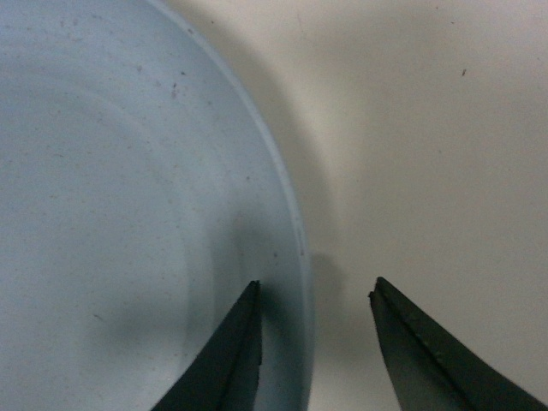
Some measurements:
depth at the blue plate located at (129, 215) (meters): 0.109
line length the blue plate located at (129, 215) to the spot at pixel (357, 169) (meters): 0.077
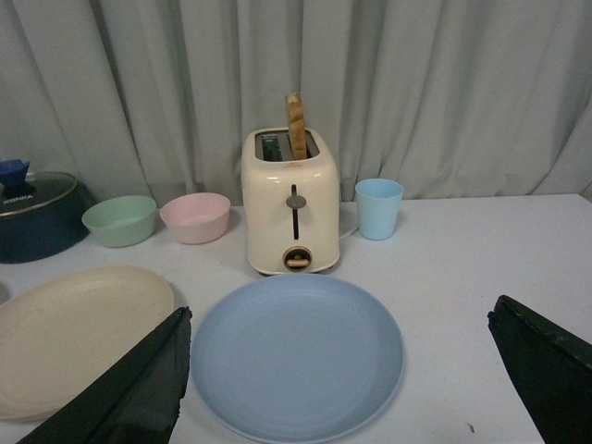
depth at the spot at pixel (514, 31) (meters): 0.560
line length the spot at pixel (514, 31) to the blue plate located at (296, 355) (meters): 0.575
